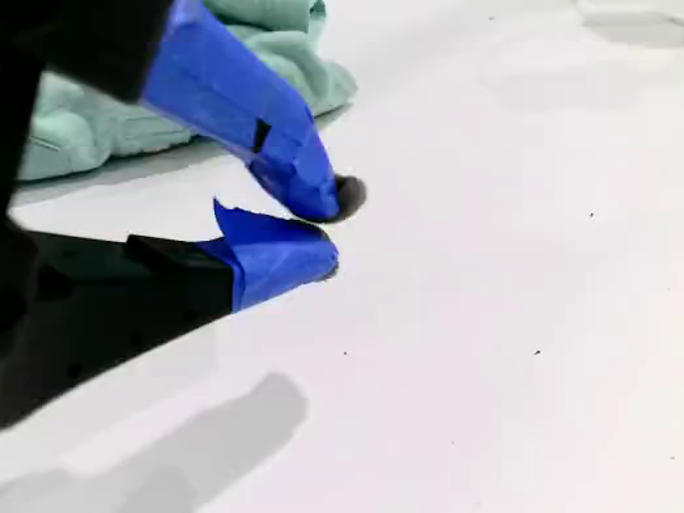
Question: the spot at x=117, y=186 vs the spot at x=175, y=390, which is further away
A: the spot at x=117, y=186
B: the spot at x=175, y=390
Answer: A

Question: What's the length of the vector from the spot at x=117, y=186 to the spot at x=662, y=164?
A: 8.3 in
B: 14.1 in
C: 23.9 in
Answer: A

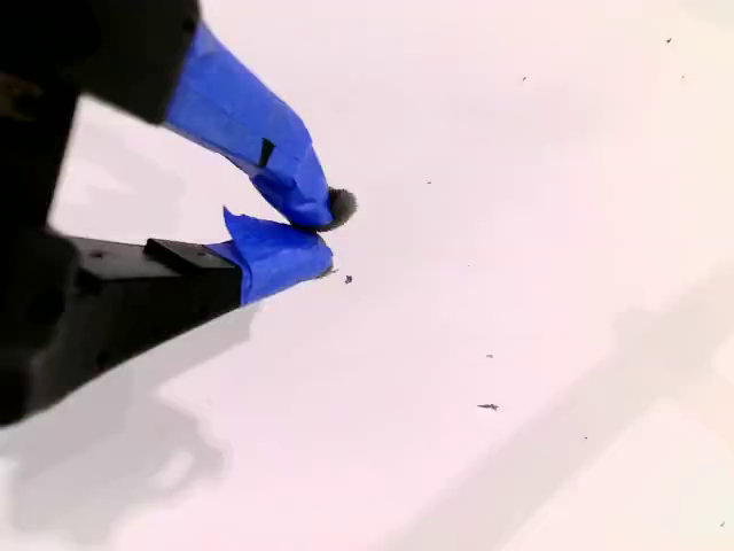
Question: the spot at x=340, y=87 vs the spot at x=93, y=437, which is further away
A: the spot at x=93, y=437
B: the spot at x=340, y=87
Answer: B

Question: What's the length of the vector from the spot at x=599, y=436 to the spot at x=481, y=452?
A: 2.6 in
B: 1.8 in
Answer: B

